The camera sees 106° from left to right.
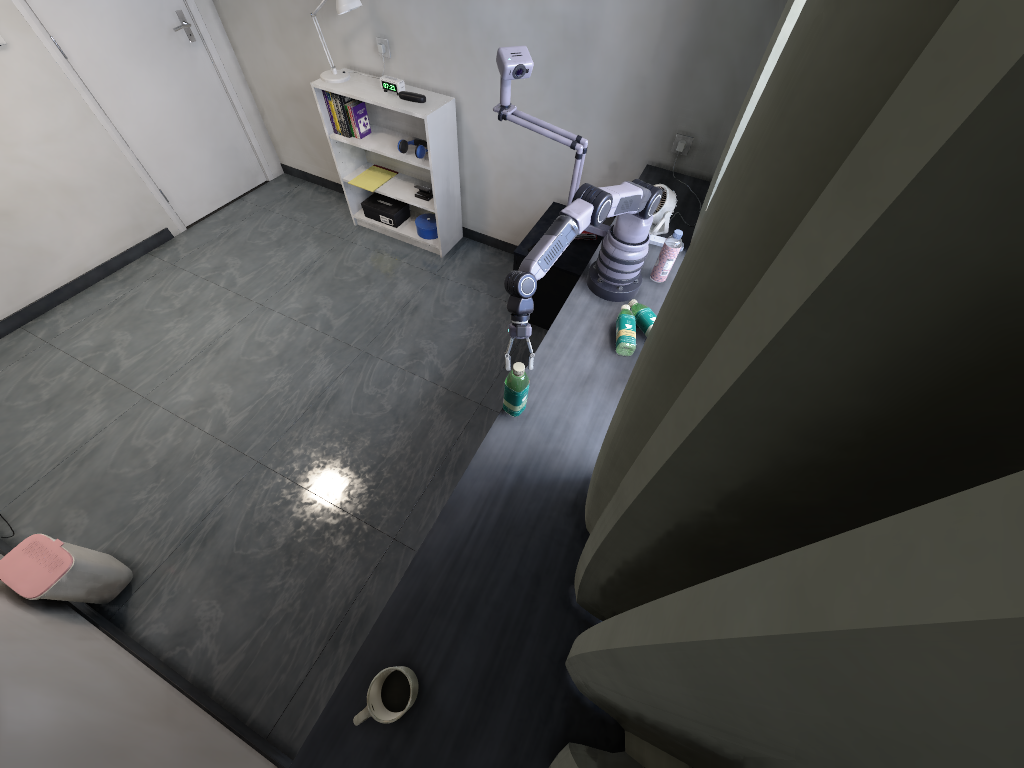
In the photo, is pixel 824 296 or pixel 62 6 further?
pixel 62 6

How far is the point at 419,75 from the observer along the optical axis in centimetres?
225.8

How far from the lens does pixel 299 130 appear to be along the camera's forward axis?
2.964m

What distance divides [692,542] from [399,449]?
1.775 metres

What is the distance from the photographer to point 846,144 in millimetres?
225

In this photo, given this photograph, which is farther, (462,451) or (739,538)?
(462,451)

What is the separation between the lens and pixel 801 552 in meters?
0.141

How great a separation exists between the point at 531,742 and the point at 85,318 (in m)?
3.262

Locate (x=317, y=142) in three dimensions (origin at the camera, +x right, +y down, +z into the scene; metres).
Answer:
(-1.498, -1.860, 2.972)

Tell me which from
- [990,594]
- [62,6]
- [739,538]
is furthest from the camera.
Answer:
[62,6]

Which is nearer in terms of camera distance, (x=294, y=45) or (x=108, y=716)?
(x=108, y=716)

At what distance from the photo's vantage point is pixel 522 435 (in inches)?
43.63

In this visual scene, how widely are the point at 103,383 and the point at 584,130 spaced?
2.944 m

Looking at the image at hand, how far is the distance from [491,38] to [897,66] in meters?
2.400

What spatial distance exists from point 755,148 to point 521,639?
92.0cm

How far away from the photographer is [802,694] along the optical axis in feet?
0.438

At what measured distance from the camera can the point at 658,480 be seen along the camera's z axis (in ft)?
1.075

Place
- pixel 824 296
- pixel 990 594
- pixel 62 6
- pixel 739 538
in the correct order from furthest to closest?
pixel 62 6
pixel 739 538
pixel 824 296
pixel 990 594

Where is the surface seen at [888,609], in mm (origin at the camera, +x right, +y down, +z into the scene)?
(95, 57, 97)

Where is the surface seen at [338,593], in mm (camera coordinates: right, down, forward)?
(-718, 866, 1596)

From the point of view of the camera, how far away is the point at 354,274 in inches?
106.07

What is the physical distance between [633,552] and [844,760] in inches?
13.63

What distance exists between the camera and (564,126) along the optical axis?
2114mm
